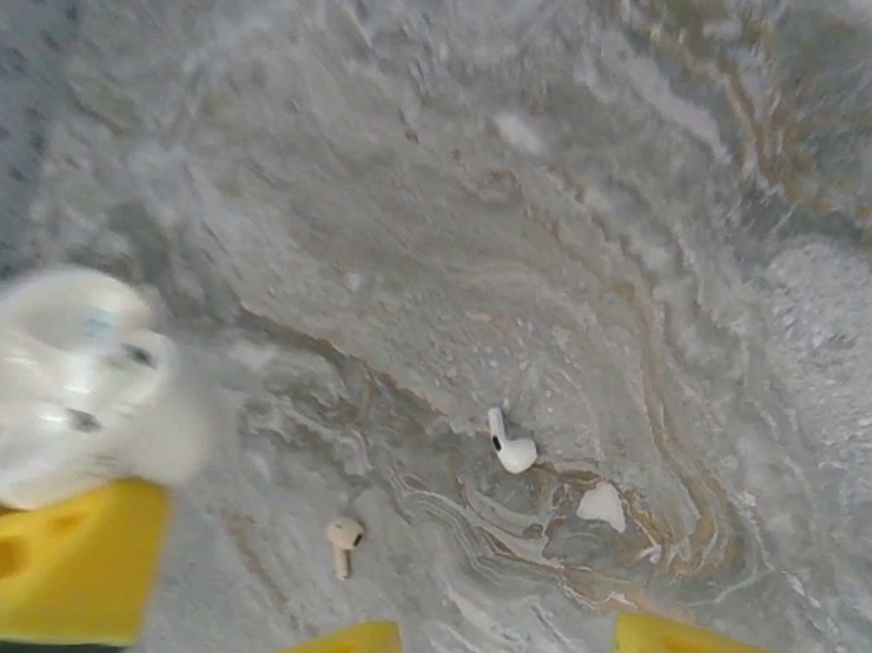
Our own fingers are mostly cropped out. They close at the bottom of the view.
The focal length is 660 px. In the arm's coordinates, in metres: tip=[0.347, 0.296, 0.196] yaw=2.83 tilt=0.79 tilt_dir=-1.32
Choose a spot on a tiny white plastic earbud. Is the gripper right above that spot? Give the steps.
Tiny white plastic earbud: at (518, 455)
Spot straight below the gripper: (728, 569)
Gap right in the picture ~ -0.081 m
Gap up in the picture ~ 0.046 m
Picture right, in the arm's axes = (cos(yaw), sin(yaw)) = (cos(2.83), sin(2.83)) = (-0.952, 0.307)
Picture up, in the arm's axes = (-sin(yaw), cos(yaw)) = (-0.307, -0.952)
Move = gap right * picture right + gap up * picture up = -0.081 * (-0.952, 0.307) + 0.046 * (-0.307, -0.952) = (0.063, -0.069) m
Goal = tip + move = (0.347, 0.296) + (0.063, -0.069) = (0.410, 0.227) m
Length of the move = sqrt(0.063**2 + (-0.069)**2) = 0.093 m
Lined up (within 0.02 m)? 0.093 >= 0.02, so no
